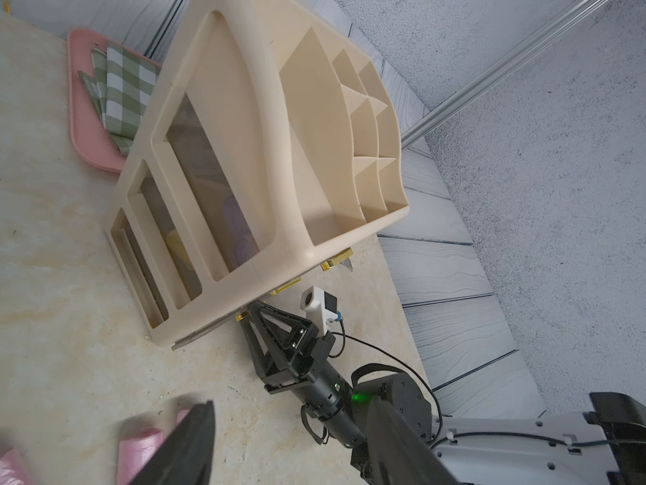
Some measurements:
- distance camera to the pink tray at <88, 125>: 345 mm.
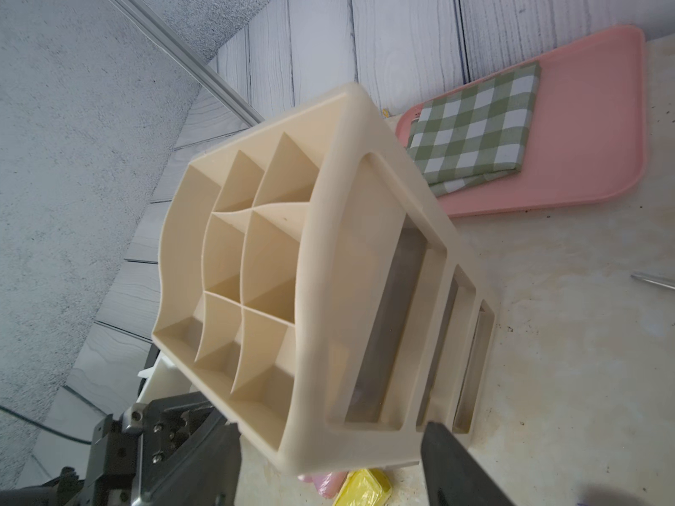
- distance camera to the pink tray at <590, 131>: 311 mm.
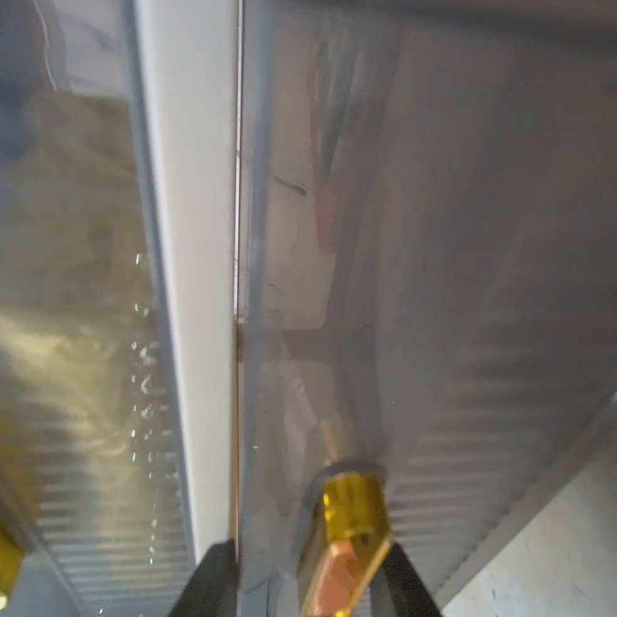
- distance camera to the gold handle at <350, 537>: 85 mm.
